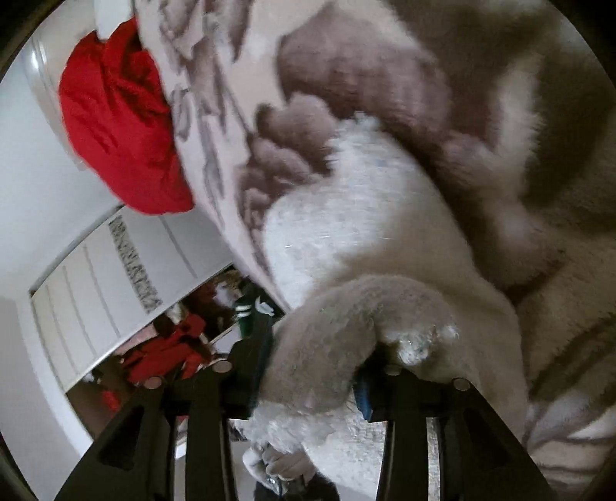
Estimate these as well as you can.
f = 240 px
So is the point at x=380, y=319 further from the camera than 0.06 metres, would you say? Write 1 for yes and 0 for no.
1
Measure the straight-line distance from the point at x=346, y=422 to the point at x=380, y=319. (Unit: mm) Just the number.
50
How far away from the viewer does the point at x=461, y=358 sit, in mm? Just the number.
69
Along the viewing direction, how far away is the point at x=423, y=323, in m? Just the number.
0.073
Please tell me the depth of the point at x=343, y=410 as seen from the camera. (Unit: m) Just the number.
0.083
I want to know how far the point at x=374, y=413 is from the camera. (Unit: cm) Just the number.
6.3
